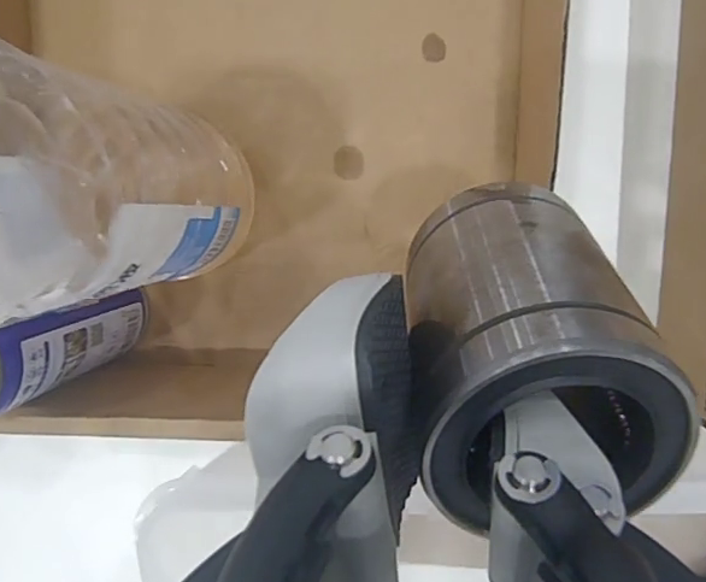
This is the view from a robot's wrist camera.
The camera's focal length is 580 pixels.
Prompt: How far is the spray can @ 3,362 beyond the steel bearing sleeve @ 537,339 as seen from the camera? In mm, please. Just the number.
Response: 73

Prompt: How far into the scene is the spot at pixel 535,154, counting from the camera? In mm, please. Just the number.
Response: 201

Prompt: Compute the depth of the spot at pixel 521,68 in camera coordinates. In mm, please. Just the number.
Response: 227

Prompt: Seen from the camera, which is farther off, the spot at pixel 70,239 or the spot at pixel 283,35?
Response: spot at pixel 283,35

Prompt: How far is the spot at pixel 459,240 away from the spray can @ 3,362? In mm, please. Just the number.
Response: 139

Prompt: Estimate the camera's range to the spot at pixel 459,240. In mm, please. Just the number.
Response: 146

